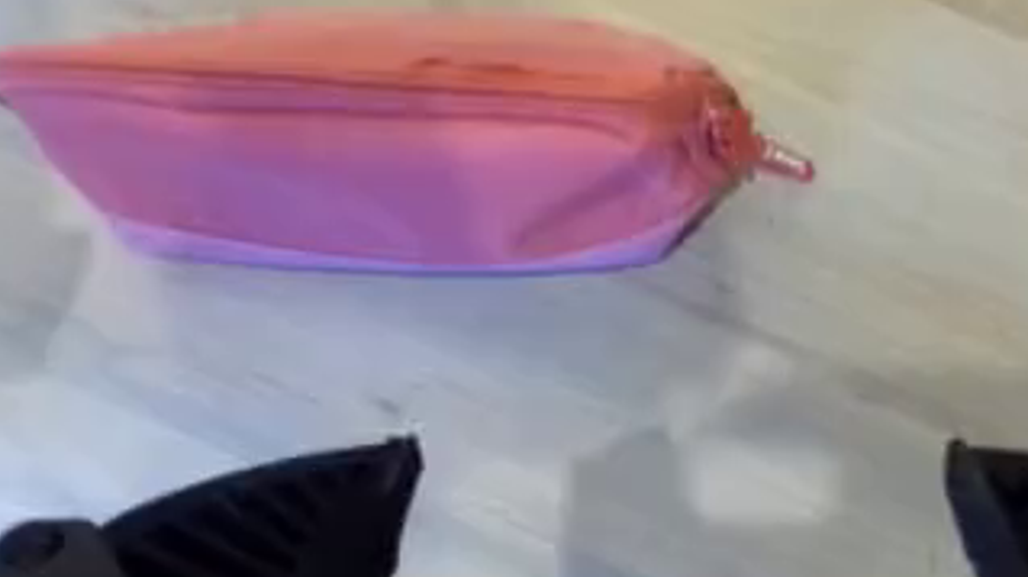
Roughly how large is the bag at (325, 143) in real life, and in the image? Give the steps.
Actual size ≈ 23.6 cm
Edges: (37, 143), (775, 143)
Apparent size = 775 - 37 = 738 px
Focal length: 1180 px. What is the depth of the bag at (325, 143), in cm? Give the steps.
Depth = focal length × actual size / apparent size = 1180 × 23.6 / 738 = 37.7 cm
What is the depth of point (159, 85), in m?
0.342
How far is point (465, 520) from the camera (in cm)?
42.7
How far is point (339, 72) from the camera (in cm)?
34.1
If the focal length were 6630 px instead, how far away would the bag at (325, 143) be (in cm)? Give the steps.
Depth = focal length × actual size / apparent size = 6630 × 23.6 / 738 = 212.0 cm
